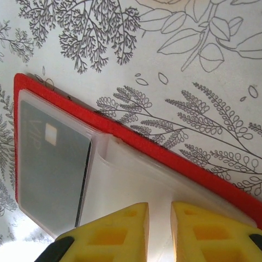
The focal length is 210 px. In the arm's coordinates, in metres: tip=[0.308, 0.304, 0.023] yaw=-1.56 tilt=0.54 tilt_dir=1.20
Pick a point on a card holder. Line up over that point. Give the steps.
Card holder: pixel (161, 155)
Going straight down, the gripper lands at: (166, 205)
Offset right in the picture ≈ -0.004 m
Offset up in the picture ≈ 0.023 m
Picture right, in the arm's axes = (cos(yaw), sin(yaw)) = (cos(-1.56), sin(-1.56)) = (0.011, -1.000)
Picture up, in the arm's axes = (-sin(yaw), cos(yaw)) = (1.000, 0.011)
Move = offset right × picture right + offset up × picture up = -0.004 × (0.011, -1.000) + 0.023 × (1.000, 0.011) = (0.023, 0.004) m
Target = tip + move = (0.308, 0.304) + (0.023, 0.004) = (0.331, 0.308) m
Length of the move = √(0.023² + 0.004²) = 0.023 m
Lined up already (within 0.02 m)? 0.023 ≥ 0.02, so no
